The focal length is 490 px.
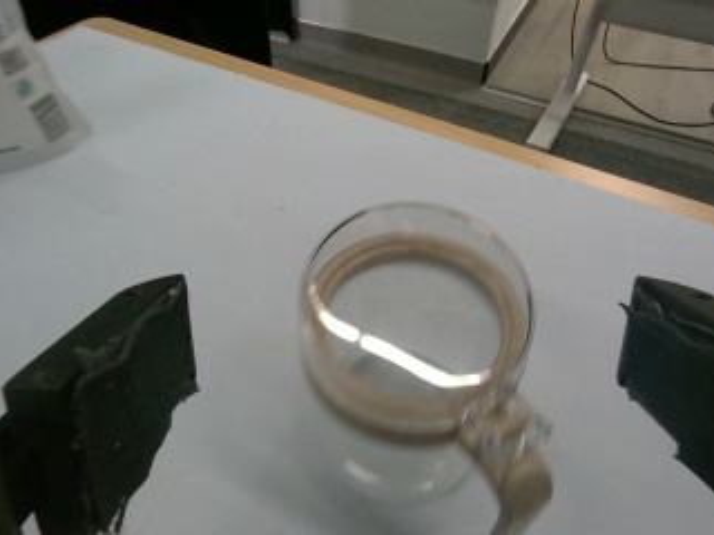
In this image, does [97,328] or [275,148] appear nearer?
[97,328]

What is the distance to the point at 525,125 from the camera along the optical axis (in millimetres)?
1527

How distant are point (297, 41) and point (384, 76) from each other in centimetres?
39.8

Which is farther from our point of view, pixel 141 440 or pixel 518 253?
pixel 518 253

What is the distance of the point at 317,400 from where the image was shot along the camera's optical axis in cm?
24.7

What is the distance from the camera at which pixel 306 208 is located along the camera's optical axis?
338 millimetres

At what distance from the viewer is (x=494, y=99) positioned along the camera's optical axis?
1.623 meters

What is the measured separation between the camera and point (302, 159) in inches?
14.69

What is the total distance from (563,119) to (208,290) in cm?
149.4

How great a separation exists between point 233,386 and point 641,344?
0.211 meters

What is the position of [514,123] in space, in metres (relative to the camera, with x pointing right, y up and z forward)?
(0.501, 0.459, 1.533)

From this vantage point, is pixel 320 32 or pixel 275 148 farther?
pixel 320 32

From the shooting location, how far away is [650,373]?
8.1 cm

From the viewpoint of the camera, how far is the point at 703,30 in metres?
1.327

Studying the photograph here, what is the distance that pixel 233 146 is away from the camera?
0.384m

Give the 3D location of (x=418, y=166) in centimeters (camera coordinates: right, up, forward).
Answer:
(4.7, 7.7, 36.7)

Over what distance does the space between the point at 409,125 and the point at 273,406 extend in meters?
0.278
